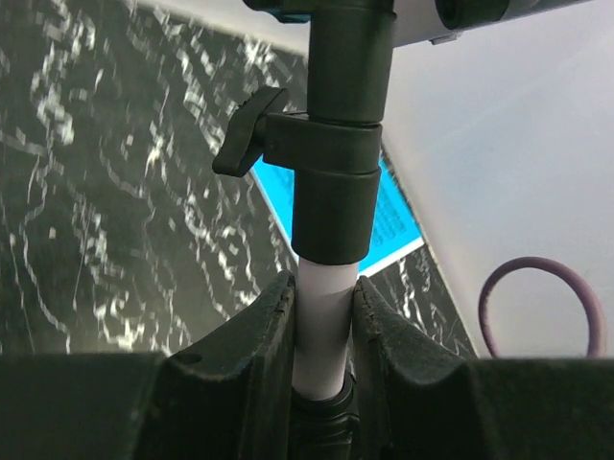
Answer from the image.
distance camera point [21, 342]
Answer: 29.7 cm
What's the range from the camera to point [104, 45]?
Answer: 45.0 cm
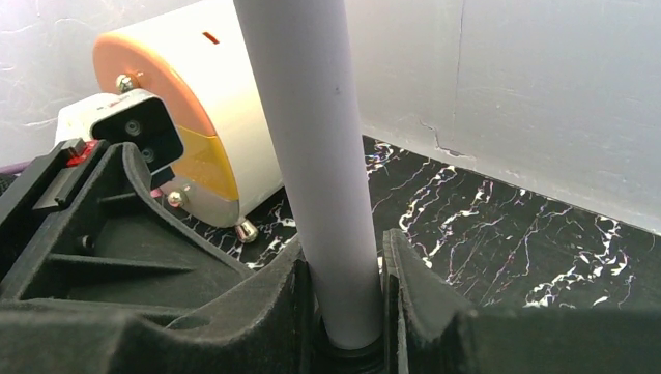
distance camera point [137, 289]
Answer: 16.4 cm
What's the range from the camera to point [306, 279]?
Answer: 11.5 cm
